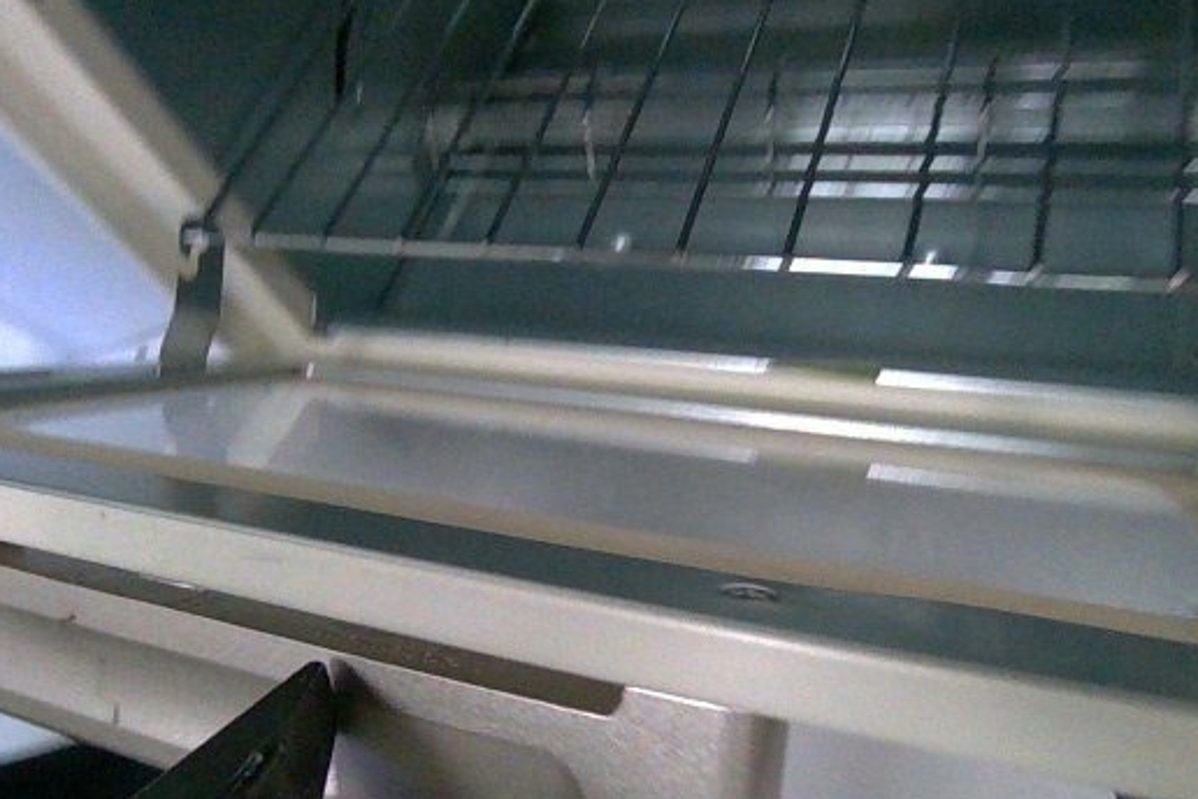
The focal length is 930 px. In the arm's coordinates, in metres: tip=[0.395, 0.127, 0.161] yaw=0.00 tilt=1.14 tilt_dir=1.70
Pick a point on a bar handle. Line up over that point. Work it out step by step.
Bar handle: pixel (419, 730)
Spot straight below the gripper: (698, 694)
Offset right in the picture: about -0.028 m
Offset up in the picture: about -0.005 m
Picture right, in the arm's axes = (cos(yaw), sin(yaw)) = (cos(0.00), sin(0.00)) = (1.000, 0.000)
Picture up, in the arm's axes = (-sin(yaw), cos(yaw)) = (0.000, 1.000)
Move = offset right * picture right + offset up * picture up = -0.028 * (1.000, 0.000) + (-0.005) * (0.000, 1.000) = (-0.028, -0.005) m
New position = tip + move = (0.395, 0.127) + (-0.028, -0.005) = (0.367, 0.122) m
Length of the move = sqrt((-0.028)^2 + (-0.005)^2) = 0.028 m
Lined up before the move (within 0.02 m)? 0.028 >= 0.02, so no
